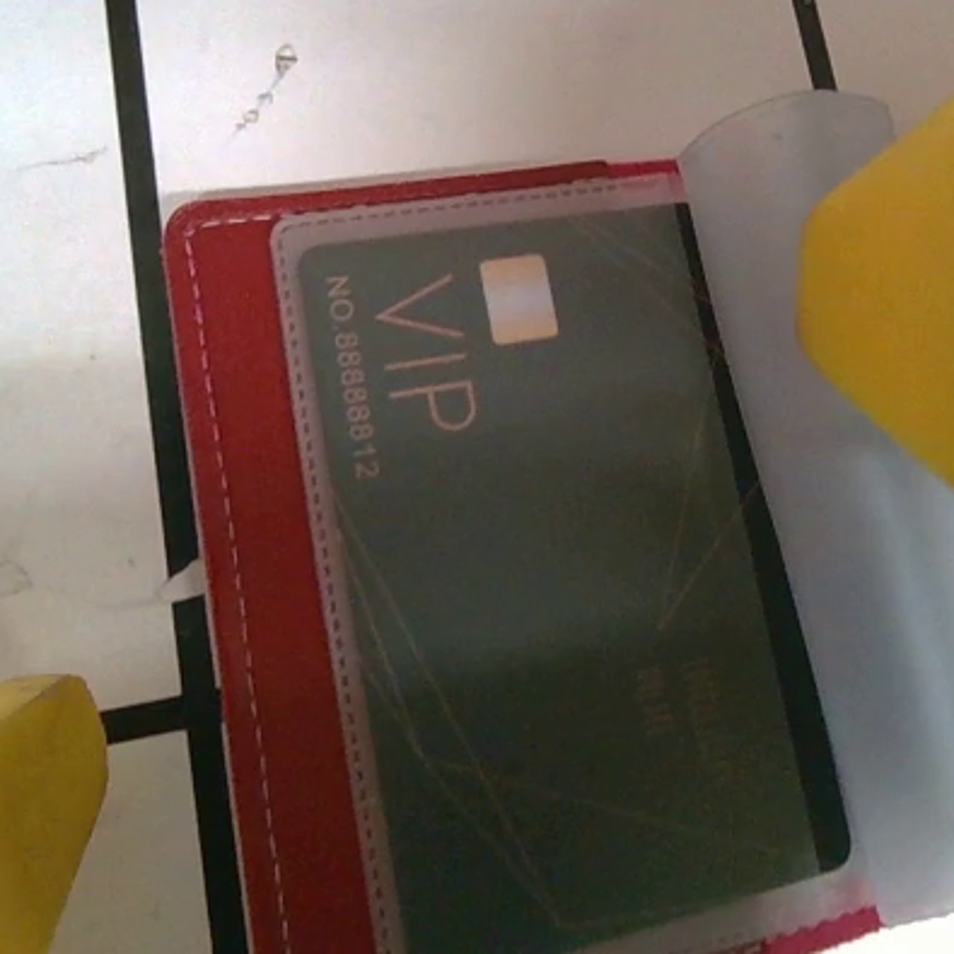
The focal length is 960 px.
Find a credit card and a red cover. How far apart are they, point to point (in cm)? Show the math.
Credit card: at (600, 747), depth ≈ 11.2 cm
Red cover: at (305, 882), depth ≈ 10.4 cm
Difference across the image ≈ 3.5 cm
Depth difference = 11.2 − 10.4 = 0.8 cm
Distance = √(difference across the image² + depth difference²) = √(3.5² + 0.8²) = 3.6 cm
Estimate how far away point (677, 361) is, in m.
0.12
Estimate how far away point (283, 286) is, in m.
0.12
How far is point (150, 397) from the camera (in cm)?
11.8
